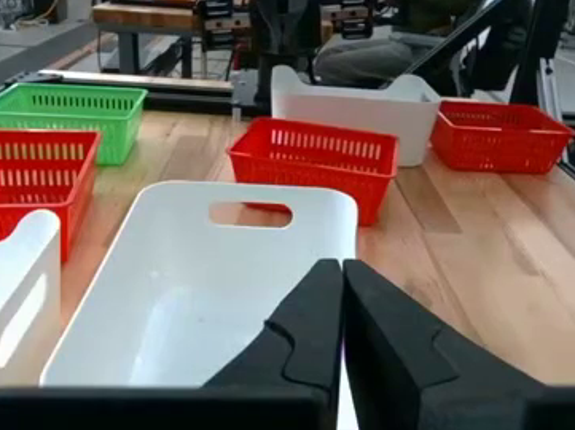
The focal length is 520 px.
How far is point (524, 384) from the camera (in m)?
0.057
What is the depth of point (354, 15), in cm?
53.4
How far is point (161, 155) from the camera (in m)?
0.581
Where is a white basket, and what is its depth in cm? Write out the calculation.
Location: (395, 110)
Edges: (273, 82), (432, 128)
Size in pixels = sqrt((432 - 273)^2 + (128 - 82)^2) = 166 px
True size ≈ 18.7 cm
Depth = focal length * true size / size in pixels = 520 * 18.7 / 166 = 58.6 cm
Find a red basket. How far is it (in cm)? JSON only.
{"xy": [8, 174], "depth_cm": 47.0}
